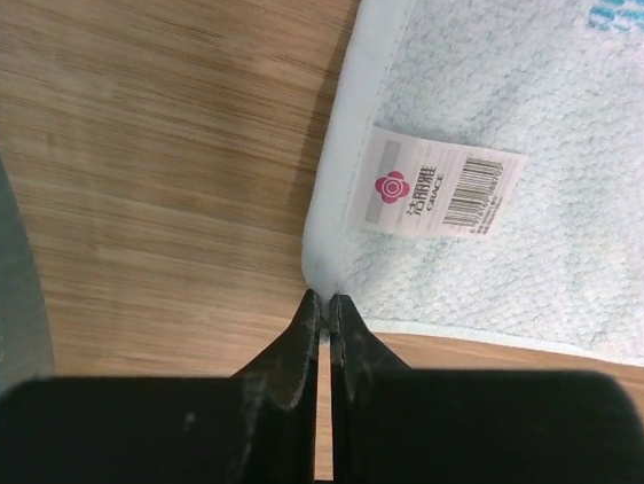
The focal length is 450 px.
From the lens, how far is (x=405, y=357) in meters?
0.181

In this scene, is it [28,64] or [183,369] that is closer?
[28,64]

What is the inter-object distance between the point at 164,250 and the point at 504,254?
11.3 cm

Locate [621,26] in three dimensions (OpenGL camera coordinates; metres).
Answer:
(0.079, 0.057, -0.115)

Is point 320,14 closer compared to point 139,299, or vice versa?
point 320,14

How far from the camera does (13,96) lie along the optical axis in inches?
4.46

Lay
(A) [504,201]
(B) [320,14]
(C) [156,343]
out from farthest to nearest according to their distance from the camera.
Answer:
1. (C) [156,343]
2. (A) [504,201]
3. (B) [320,14]

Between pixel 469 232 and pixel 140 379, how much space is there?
0.130 m

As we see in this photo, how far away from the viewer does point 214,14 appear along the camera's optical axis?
0.108 m

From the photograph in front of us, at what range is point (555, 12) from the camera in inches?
4.44

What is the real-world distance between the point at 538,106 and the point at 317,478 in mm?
113

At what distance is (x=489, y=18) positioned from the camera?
113mm

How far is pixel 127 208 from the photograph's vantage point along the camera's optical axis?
0.133m

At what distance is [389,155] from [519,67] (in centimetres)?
4.2

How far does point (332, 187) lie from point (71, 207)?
75 millimetres

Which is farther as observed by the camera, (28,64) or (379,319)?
(379,319)

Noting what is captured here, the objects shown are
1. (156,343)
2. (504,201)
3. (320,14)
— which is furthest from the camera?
(156,343)

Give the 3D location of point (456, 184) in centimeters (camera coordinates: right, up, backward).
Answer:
(4.1, 1.8, -13.7)

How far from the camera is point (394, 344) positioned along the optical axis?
176 mm

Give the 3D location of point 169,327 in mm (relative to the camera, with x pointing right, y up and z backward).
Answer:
(-54, -30, -159)

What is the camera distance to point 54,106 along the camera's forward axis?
0.115 meters

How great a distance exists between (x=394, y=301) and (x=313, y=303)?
0.039 meters

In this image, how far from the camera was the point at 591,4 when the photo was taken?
4.41 inches
